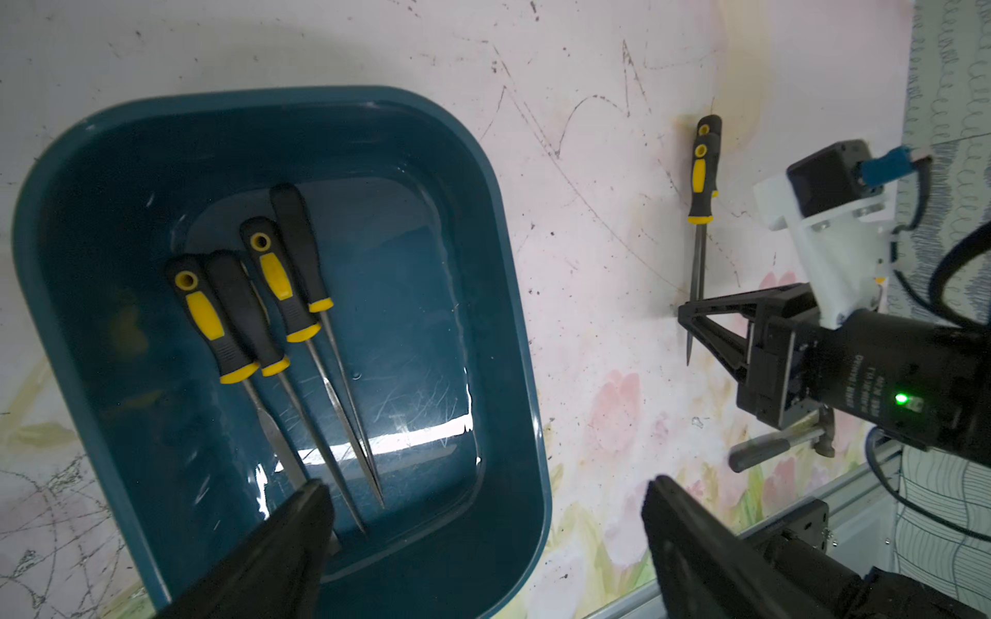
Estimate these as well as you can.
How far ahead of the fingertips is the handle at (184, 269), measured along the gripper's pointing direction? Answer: I'd say 8.7 cm.
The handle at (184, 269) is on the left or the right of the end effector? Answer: Left, judging by the image.
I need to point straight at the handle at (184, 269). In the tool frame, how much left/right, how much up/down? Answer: Go 14.0 cm to the left and 2.8 cm up.
